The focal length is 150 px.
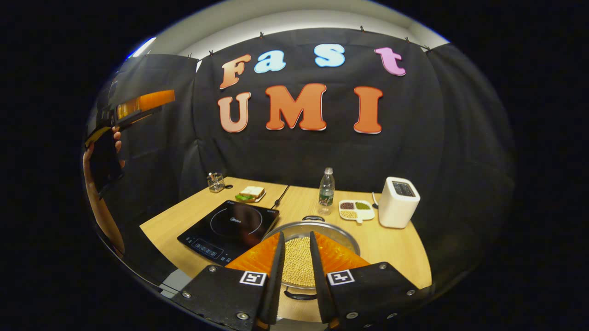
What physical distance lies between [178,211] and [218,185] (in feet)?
0.90

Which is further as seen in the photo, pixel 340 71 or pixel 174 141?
pixel 174 141

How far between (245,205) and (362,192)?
2.143 feet

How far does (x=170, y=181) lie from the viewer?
36.56 inches

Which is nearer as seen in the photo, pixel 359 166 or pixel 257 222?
pixel 257 222

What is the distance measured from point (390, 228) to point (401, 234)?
57mm

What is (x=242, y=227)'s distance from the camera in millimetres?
395

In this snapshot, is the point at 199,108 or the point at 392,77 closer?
the point at 392,77

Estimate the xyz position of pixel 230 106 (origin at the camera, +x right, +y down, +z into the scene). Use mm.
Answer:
(-409, -447, 793)

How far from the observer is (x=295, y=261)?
0.30 metres

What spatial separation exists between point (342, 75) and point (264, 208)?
2.615ft

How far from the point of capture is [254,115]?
2.614 feet

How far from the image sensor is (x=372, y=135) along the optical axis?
674 mm

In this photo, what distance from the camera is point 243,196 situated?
2.009 feet

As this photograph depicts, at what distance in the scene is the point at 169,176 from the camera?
3.016 ft

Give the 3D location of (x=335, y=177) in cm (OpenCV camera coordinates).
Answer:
(23.2, 5.6, 81.9)

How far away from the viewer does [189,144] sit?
35.08 inches
